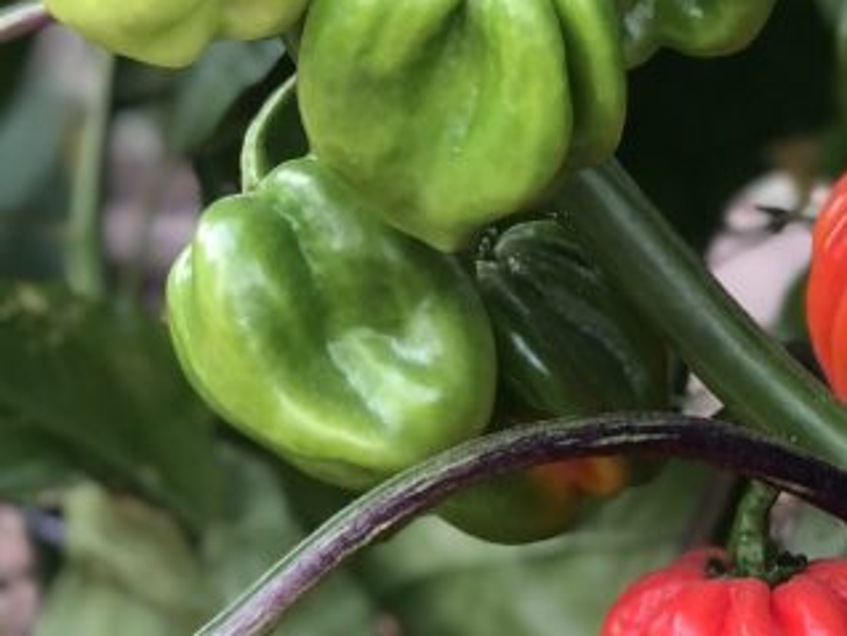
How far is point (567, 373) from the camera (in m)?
0.605
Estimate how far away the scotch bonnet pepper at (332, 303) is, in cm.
55.0
